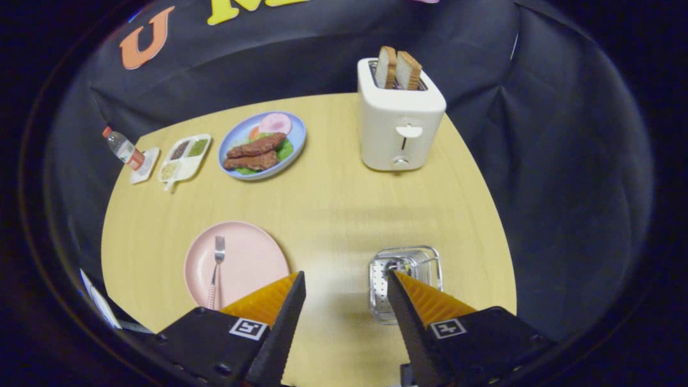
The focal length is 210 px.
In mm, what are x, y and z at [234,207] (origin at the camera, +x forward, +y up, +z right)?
(359, -33, -214)

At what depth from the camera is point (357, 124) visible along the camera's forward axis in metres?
0.459

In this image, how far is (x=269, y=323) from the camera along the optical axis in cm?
7.3

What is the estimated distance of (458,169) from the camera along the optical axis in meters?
0.377

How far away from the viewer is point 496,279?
25.2 centimetres

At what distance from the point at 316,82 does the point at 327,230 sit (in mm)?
546

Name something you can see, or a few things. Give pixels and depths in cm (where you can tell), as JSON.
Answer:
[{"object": "shiny wire cutlery holder", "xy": [409, 269]}, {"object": "round pink plate", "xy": [245, 260], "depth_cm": 29.8}, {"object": "small bottle", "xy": [123, 147]}, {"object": "white divided condiment tray", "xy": [185, 156], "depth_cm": 40.8}, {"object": "pink patterned handle", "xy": [212, 295], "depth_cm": 24.2}, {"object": "pale wooden table", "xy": [328, 209], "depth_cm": 35.2}]

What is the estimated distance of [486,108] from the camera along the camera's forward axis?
632 millimetres

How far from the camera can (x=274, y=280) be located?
0.281 m

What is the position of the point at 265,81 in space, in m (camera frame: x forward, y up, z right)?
(0.538, 0.416, -0.263)

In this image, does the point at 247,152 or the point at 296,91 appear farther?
the point at 296,91

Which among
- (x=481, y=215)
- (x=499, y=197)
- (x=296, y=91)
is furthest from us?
(x=499, y=197)

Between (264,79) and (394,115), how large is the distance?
526 millimetres

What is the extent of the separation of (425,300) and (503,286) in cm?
30.5

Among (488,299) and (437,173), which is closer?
(488,299)

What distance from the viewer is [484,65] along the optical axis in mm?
450

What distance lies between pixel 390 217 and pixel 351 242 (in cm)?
8.1

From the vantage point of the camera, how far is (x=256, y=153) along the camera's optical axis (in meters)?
0.376
